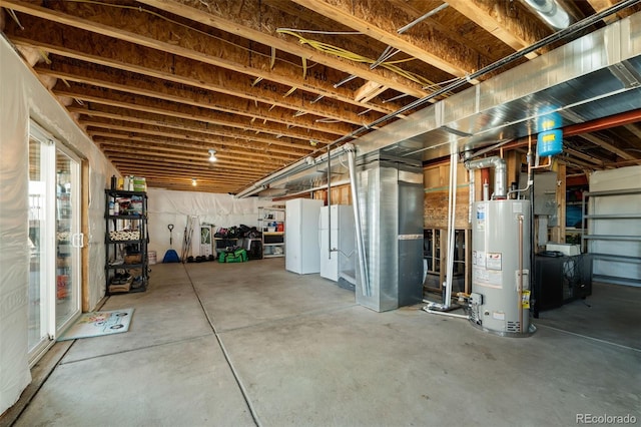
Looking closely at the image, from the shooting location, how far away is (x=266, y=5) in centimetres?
185

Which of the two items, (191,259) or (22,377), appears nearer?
(22,377)

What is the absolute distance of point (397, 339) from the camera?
2926mm

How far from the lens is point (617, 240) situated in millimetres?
5734

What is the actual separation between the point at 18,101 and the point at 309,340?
2994mm

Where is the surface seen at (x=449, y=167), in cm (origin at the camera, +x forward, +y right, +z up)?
(439, 199, 70)

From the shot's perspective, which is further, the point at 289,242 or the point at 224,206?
the point at 224,206

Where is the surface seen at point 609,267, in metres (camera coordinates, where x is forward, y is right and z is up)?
(5.90, 5.99, -1.11)

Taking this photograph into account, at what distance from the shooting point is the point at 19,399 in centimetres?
190

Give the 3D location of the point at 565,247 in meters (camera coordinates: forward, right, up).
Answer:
(4.21, 3.62, -0.50)

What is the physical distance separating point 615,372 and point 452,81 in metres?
2.74

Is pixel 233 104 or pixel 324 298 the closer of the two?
pixel 233 104

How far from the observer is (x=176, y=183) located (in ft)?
26.9

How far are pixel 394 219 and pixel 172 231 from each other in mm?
7885

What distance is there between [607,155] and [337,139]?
5.16 m

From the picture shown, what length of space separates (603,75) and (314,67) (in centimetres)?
209

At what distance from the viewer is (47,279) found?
2.82m

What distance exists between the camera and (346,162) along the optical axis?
4426 millimetres

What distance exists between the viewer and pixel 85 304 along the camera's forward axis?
371 centimetres

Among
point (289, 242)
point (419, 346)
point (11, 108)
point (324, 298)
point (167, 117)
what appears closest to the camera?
point (11, 108)

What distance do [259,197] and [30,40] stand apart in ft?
28.7

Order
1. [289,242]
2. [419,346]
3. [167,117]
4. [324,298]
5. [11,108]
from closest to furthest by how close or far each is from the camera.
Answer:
[11,108] → [419,346] → [167,117] → [324,298] → [289,242]

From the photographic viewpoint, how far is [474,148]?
3775 mm
